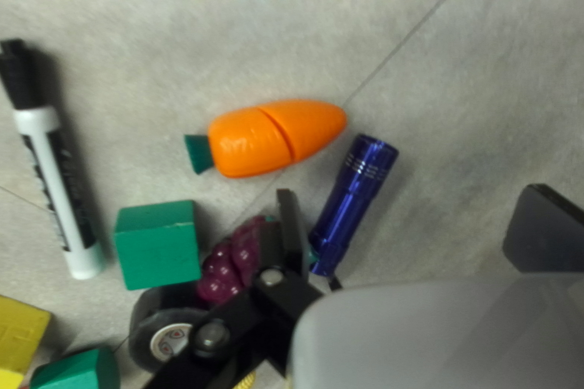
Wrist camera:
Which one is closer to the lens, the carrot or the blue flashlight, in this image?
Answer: Should be the carrot.
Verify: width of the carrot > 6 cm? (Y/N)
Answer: N
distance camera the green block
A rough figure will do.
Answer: Roughly 20 cm from the viewpoint.
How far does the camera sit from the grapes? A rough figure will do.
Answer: 21 cm from the camera.
